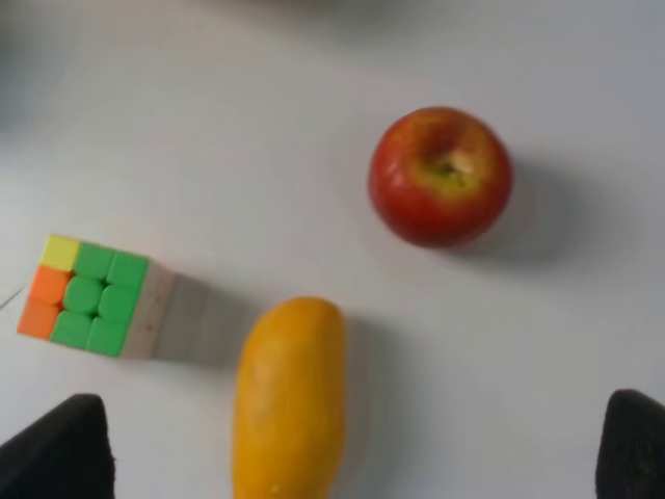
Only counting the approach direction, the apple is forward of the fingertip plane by 24.9 centimetres.
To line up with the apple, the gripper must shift right.
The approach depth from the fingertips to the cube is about 21.2 centimetres.
